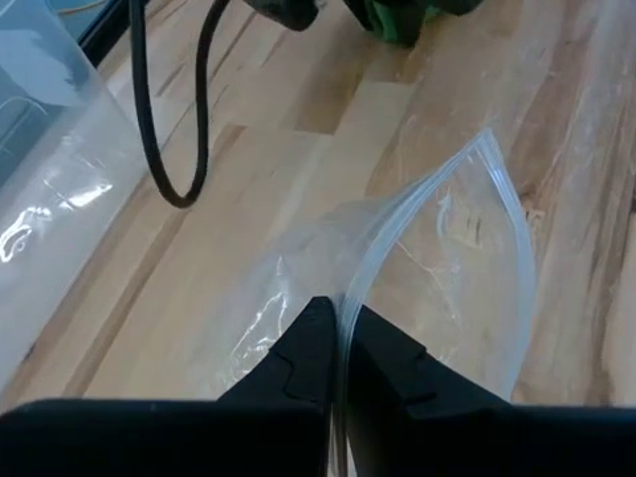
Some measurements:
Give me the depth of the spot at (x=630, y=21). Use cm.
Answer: Around 29 centimetres.
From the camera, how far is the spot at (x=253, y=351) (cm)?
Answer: Around 23 centimetres.
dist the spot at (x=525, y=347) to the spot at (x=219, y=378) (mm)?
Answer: Around 152 millimetres.
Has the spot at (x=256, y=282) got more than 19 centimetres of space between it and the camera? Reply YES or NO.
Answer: YES.
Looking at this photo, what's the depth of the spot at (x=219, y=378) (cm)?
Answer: Around 23 centimetres.
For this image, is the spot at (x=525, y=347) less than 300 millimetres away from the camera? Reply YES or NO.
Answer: YES.
